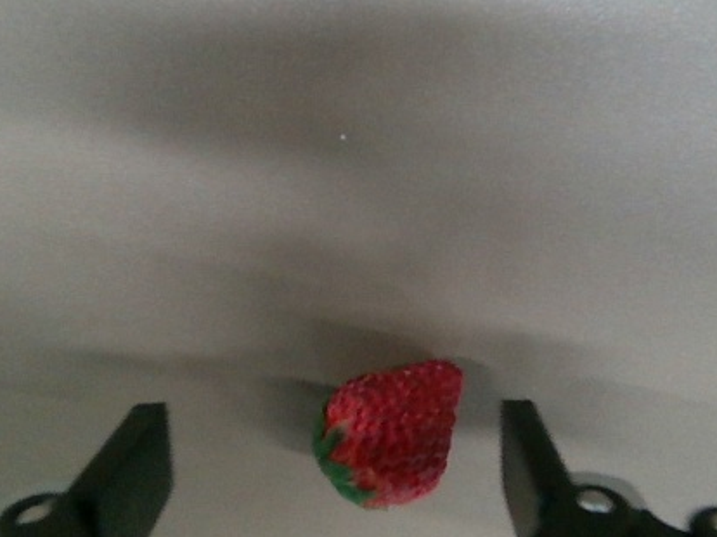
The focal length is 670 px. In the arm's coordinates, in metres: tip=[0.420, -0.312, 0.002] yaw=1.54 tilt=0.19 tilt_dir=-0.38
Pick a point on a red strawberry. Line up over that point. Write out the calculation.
Red strawberry: pixel (385, 427)
Where the gripper would land: (336, 426)
Offset right in the image: about 0.012 m
Offset up in the image: about 0.006 m
Image right, in the arm's axes = (cos(yaw), sin(yaw)) = (cos(1.54), sin(1.54)) = (0.031, 1.000)
Image up, in the arm's axes = (-sin(yaw), cos(yaw)) = (-1.000, 0.031)
Move = offset right * image right + offset up * image up = 0.012 * (0.031, 1.000) + 0.006 * (-1.000, 0.031) = (-0.006, 0.012) m
Target = tip + move = (0.420, -0.312) + (-0.006, 0.012) = (0.414, -0.300) m
Length of the move = sqrt((-0.006)^2 + 0.012^2) = 0.013 m
Lined up to begin with (within 0.02 m)? 0.013 < 0.02, so yes
